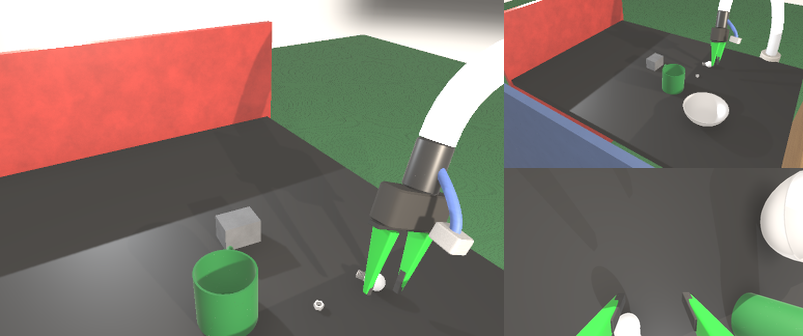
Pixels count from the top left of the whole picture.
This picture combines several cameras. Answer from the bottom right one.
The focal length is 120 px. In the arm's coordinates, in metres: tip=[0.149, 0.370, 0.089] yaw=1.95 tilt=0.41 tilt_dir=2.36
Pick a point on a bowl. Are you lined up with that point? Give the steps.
Bowl: at (792, 218)
Going straight down, the gripper lands at: (643, 286)
Offset right in the image: about 0.336 m
Offset up in the image: about 0.108 m
Image right, in the arm's axes = (cos(yaw), sin(yaw)) = (cos(1.95), sin(1.95)) = (-0.370, 0.929)
Image up, in the arm's axes = (-sin(yaw), cos(yaw)) = (-0.929, -0.370)
Move = offset right * image right + offset up * image up = 0.336 * (-0.370, 0.929) + 0.108 * (-0.929, -0.370) = (-0.225, 0.272) m
Goal = tip + move = (0.149, 0.370) + (-0.225, 0.272) = (-0.076, 0.642) m
Length of the move = sqrt((-0.225)^2 + 0.272^2) = 0.353 m
Lined up (within 0.02 m)? 0.353 >= 0.02, so no
